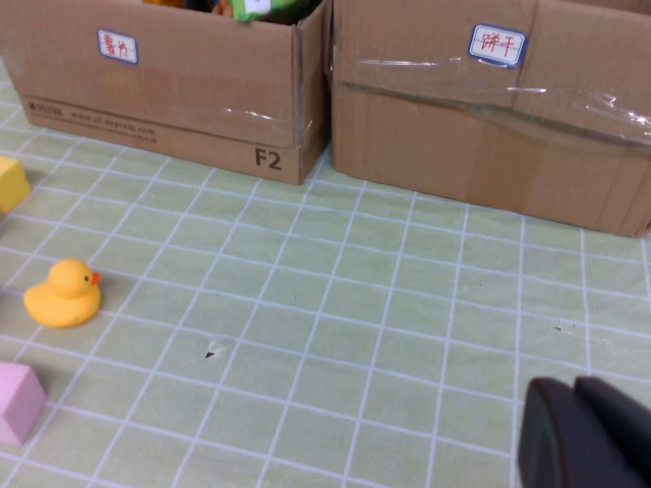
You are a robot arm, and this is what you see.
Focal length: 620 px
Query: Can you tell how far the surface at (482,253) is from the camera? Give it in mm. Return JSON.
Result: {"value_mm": 510}
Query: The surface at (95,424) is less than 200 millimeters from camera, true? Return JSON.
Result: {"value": false}
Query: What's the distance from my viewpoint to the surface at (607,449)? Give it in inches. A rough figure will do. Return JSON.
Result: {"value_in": 3}
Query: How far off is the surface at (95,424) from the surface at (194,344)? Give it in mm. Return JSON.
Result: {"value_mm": 83}
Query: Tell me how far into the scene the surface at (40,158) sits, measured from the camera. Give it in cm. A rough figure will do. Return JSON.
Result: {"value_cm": 60}
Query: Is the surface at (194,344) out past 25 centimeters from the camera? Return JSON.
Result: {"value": true}
